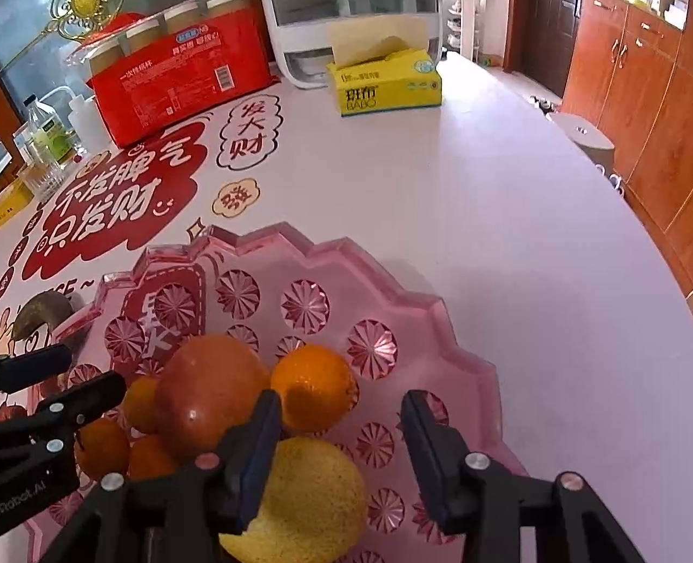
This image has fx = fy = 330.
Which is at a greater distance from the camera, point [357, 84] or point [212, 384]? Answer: point [357, 84]
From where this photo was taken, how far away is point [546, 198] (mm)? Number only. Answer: 268
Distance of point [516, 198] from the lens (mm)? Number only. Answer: 270
